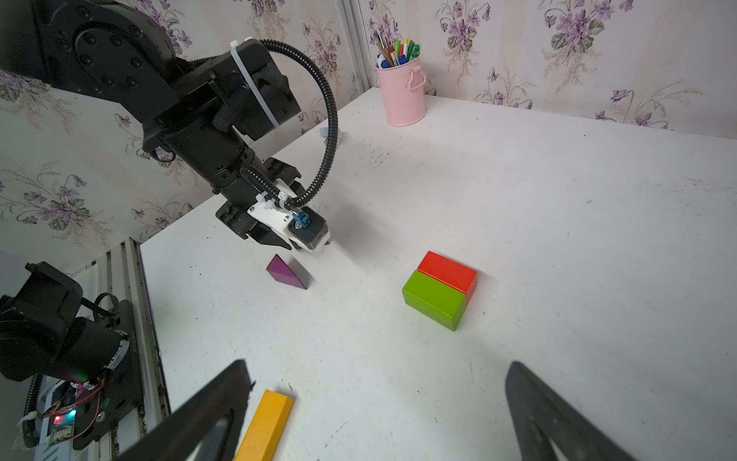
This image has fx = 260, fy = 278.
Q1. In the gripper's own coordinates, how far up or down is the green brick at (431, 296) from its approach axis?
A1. 9.3 centimetres down

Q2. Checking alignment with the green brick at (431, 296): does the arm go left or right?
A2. right

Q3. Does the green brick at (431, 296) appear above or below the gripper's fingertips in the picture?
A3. above

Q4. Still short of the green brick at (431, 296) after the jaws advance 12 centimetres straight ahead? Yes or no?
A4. yes

